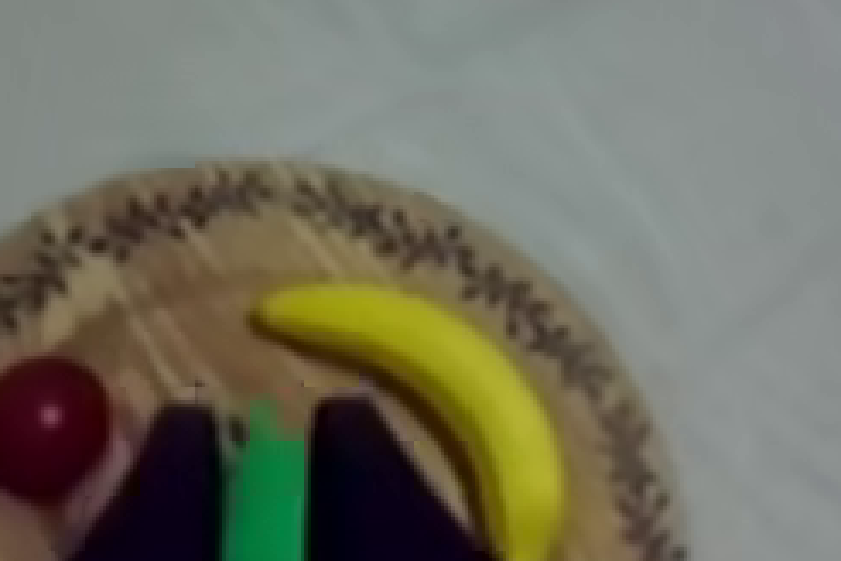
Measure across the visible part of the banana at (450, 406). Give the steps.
True size ≈ 12.9 cm
Opposite edges: (325, 285), (563, 517)
Apparent size = √((563 − 325)² + (517 − 285)²) = 332 px
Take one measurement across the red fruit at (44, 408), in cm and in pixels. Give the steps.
True size ≈ 5.1 cm
Opposite edges: (17, 493), (60, 359)
Apparent size = √((60 − 17)² + (493 − 359)²) = 141 px
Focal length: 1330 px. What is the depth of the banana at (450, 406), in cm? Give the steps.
Distance = focal length × true size / apparent size = 1330 × 12.9 / 332 = 51.7 cm
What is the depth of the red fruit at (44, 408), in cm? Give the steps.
Distance = focal length × true size / apparent size = 1330 × 5.1 / 141 = 48.1 cm
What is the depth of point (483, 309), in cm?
54.4
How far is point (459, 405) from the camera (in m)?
0.50
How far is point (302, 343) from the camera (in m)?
0.53
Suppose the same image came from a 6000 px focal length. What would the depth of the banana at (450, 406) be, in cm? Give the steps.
Distance = focal length × true size / apparent size = 6000 × 12.9 / 332 = 233.1 cm
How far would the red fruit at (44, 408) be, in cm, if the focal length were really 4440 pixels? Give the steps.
Distance = focal length × true size / apparent size = 4440 × 5.1 / 141 = 160.6 cm
